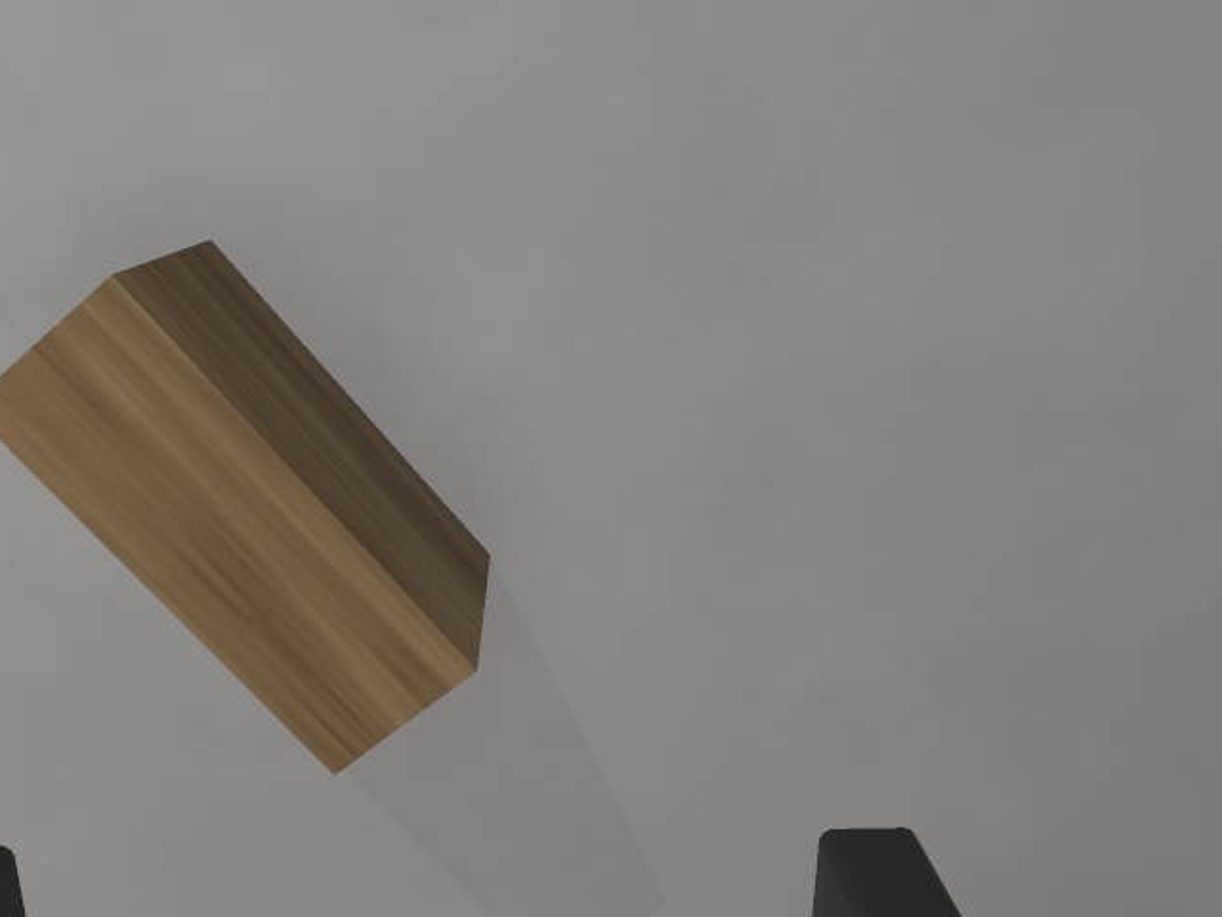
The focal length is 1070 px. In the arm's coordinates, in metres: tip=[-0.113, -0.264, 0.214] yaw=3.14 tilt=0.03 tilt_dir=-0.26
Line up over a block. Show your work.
Block: pixel (251, 499)
Where the gripper would land: (489, 459)
Error right in the picture ≈ -0.043 m
Error up in the picture ≈ 0.011 m (as if seen from straight overhead; perspective puts the point's pixel below the landing spot)
Picture right, in the arm's axes = (cos(yaw), sin(yaw)) = (cos(3.14), sin(3.14)) = (-1.000, 0.002)
Picture up, in the arm's axes = (-sin(yaw), cos(yaw)) = (-0.002, -1.000)
Move = error right · picture right + error up · picture up = -0.043 · (-1.000, 0.002) + 0.011 · (-0.002, -1.000) = (0.043, -0.011) m
Goal = tip + move = (-0.113, -0.264) + (0.043, -0.011) = (-0.070, -0.275) m
Distance to move = √(0.043² + (-0.011)²) = 0.044 m
Lined up before moving (within 0.02 m)? 0.044 ≥ 0.02, so no
